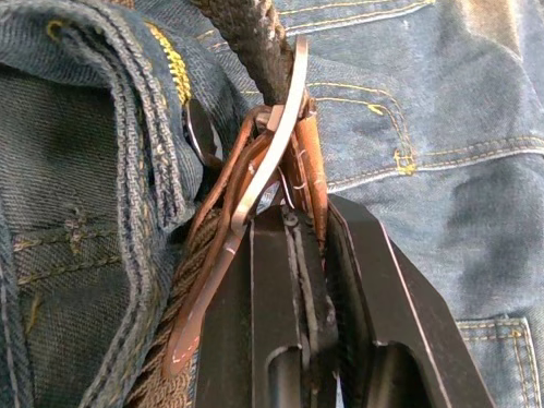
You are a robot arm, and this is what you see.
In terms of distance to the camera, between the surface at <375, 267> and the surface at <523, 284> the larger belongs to the surface at <523, 284>.
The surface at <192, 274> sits 84 millimetres from the camera.
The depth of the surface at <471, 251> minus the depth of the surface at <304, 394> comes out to 140 millimetres.
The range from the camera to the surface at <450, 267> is 198 millimetres.
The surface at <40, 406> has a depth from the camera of 89 millimetres.
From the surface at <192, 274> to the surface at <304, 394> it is 32 millimetres.
